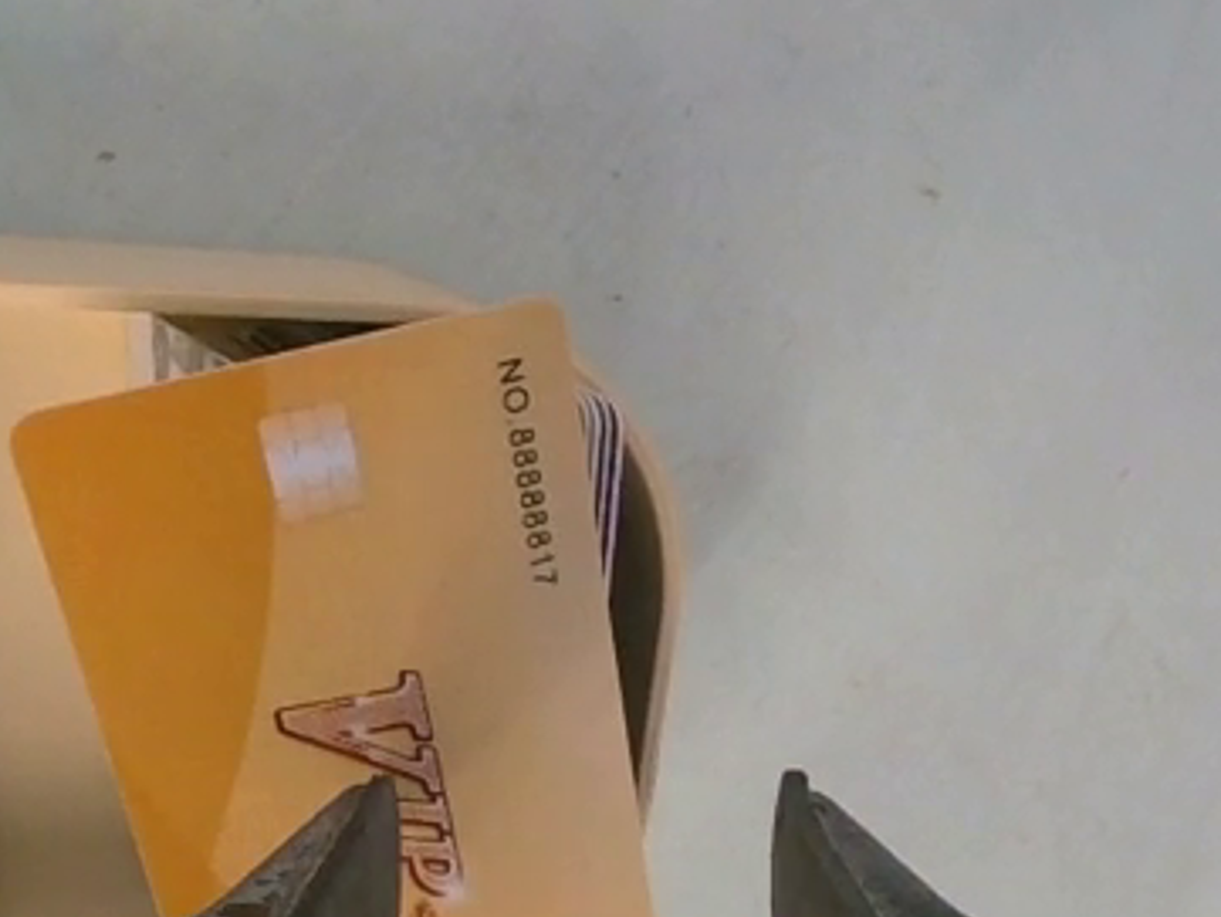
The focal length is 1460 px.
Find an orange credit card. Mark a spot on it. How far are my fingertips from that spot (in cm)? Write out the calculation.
Where the fingertips would meet: at (582, 809), depth ≈ 14.9 cm
Orange credit card: at (312, 509), depth ≈ 14.0 cm
Forward = object depth − fingertip depth = 14.0 − 14.9 = -0.9 cm
Right of the fingertips ≈ -2.6 cm
Down from the fingertips ≈ -3.0 cm
Total distance = √(forward² + right² + down²) = √((-0.9)² + (-2.6)² + (-3.0)²) = 4.1 cm
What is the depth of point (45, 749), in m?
0.195
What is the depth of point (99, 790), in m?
0.201
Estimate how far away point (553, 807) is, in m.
0.161
